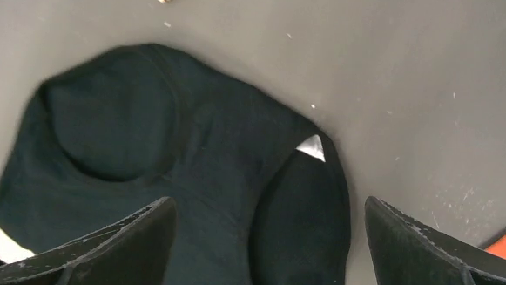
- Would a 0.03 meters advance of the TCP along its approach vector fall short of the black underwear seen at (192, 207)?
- Yes.
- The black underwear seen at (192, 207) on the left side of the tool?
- Yes.
